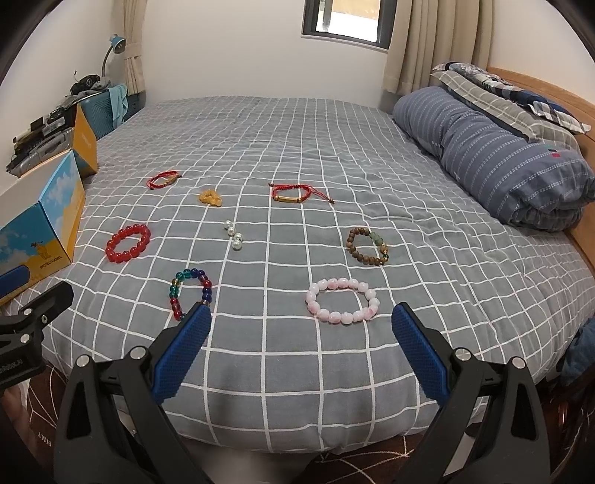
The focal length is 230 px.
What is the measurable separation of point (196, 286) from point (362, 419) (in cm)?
21.1

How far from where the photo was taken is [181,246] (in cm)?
26.8

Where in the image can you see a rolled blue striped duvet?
(495, 164)

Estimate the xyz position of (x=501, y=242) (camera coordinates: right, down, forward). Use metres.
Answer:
(0.405, 0.000, 0.341)

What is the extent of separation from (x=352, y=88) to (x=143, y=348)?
1.361 m

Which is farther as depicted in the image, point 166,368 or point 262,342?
point 262,342

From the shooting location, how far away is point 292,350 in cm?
18.5

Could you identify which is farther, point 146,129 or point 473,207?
point 146,129

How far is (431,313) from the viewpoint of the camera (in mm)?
223

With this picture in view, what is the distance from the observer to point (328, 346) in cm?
19.2

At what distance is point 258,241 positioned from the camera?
0.944 ft

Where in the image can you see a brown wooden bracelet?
(367, 247)

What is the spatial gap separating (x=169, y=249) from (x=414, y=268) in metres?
0.324

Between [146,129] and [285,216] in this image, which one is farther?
[146,129]

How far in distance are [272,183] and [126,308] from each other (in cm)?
31.1

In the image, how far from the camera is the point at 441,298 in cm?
24.0

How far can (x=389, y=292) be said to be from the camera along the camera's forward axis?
25.1 centimetres

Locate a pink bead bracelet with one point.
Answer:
[342, 301]

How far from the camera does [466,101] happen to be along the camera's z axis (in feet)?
1.813

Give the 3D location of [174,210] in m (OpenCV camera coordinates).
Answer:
(-0.204, -0.049, 0.319)
